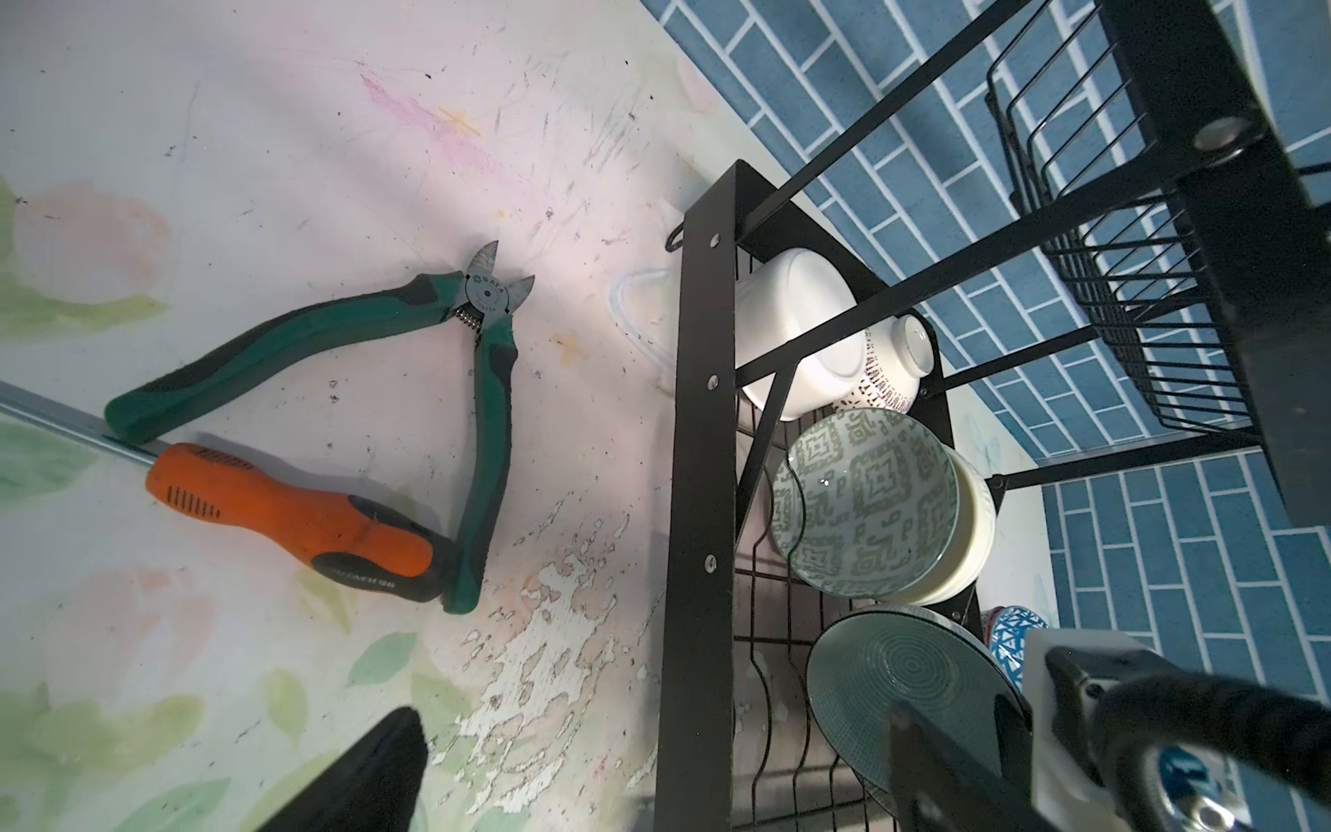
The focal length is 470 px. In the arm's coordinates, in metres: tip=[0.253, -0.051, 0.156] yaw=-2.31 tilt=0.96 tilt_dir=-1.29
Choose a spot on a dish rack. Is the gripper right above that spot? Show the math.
Dish rack: pixel (1185, 177)
Going straight down, the gripper lands at: (440, 668)
Error right in the image ≈ 0.116 m
Error up in the image ≈ 0.126 m
Image right, in the arm's axes = (cos(yaw), sin(yaw)) = (cos(-2.31), sin(-2.31)) = (-0.674, -0.739)
Image up, in the arm's axes = (-sin(yaw), cos(yaw)) = (0.739, -0.674)
Move = error right * image right + error up * image up = 0.116 * (-0.674, -0.739) + 0.126 * (0.739, -0.674) = (0.015, -0.171) m
Target = tip + move = (0.253, -0.051) + (0.015, -0.171) = (0.268, -0.222) m
Length of the move = sqrt(0.015^2 + (-0.171)^2) = 0.172 m
Lined up (within 0.02 m)? 0.172 >= 0.02, so no
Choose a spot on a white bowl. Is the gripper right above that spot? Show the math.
White bowl: pixel (797, 292)
Going straight down, the gripper lands at: (440, 668)
Error right in the image ≈ 0.171 m
Error up in the image ≈ 0.204 m
Image right, in the arm's axes = (cos(yaw), sin(yaw)) = (cos(-2.31), sin(-2.31)) = (-0.674, -0.739)
Image up, in the arm's axes = (-sin(yaw), cos(yaw)) = (0.739, -0.674)
Move = error right * image right + error up * image up = 0.171 * (-0.674, -0.739) + 0.204 * (0.739, -0.674) = (0.036, -0.264) m
Target = tip + move = (0.253, -0.051) + (0.036, -0.264) = (0.289, -0.315) m
Length of the move = sqrt(0.036^2 + (-0.264)^2) = 0.266 m
Lined up (within 0.02 m)? 0.266 >= 0.02, so no
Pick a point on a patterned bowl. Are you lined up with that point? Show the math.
Patterned bowl: pixel (866, 492)
Going straight down, the gripper lands at: (440, 668)
Error right in the image ≈ 0.269 m
Error up in the image ≈ 0.098 m
Image right, in the arm's axes = (cos(yaw), sin(yaw)) = (cos(-2.31), sin(-2.31)) = (-0.674, -0.739)
Image up, in the arm's axes = (-sin(yaw), cos(yaw)) = (0.739, -0.674)
Move = error right * image right + error up * image up = 0.269 * (-0.674, -0.739) + 0.098 * (0.739, -0.674) = (-0.109, -0.265) m
Target = tip + move = (0.253, -0.051) + (-0.109, -0.265) = (0.144, -0.316) m
Length of the move = sqrt((-0.109)^2 + (-0.265)^2) = 0.287 m
Lined up (within 0.02 m)? 0.287 >= 0.02, so no
